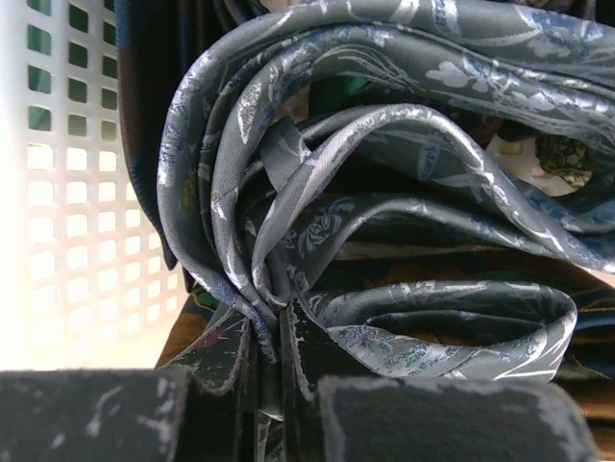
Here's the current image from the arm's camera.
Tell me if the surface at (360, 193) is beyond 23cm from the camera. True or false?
false
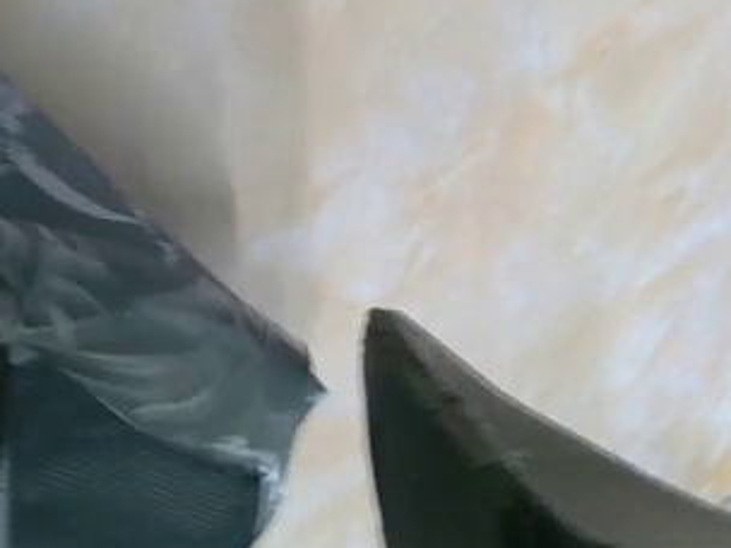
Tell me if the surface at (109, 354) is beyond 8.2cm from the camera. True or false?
true
